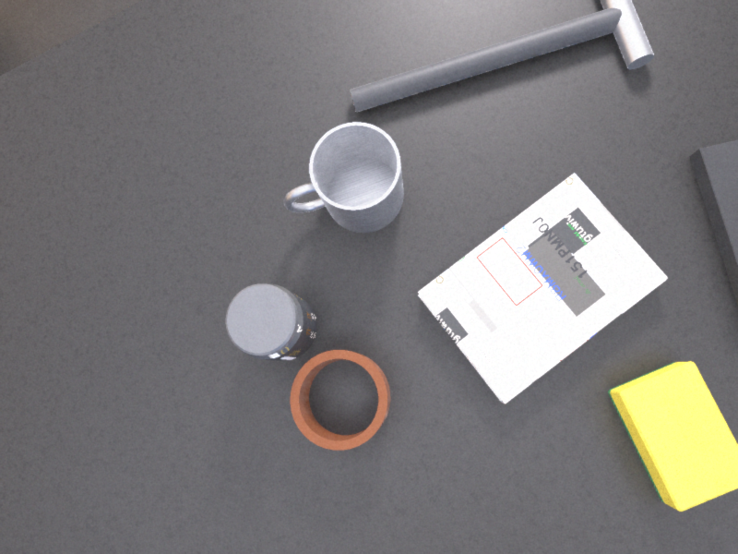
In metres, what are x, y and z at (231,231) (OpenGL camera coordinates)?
(-0.152, 0.050, -0.627)

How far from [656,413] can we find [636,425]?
0.02 meters

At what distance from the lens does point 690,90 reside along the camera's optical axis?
604mm

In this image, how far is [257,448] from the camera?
1.922 feet

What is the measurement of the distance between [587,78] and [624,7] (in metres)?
0.08

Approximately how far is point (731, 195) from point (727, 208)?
0.045 ft

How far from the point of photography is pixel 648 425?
0.52 metres

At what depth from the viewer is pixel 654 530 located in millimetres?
538

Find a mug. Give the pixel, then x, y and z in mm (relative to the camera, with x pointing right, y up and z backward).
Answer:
(353, 178), at (-17, 107, -620)

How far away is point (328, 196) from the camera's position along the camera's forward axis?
619mm

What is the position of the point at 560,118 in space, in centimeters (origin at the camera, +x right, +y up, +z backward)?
(20.6, 17.0, -61.3)

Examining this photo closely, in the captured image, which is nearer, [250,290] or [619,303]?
[250,290]

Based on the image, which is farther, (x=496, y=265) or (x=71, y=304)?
(x=71, y=304)

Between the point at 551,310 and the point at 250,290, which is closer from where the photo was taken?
the point at 250,290

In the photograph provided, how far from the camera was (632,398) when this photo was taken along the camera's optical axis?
52.3 cm

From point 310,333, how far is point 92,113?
0.38 meters

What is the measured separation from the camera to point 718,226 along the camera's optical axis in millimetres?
568

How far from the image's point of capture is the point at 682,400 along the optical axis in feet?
1.70

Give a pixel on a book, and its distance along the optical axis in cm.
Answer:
(541, 287), 56.0 cm

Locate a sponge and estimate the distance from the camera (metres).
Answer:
(679, 434), 0.515 metres
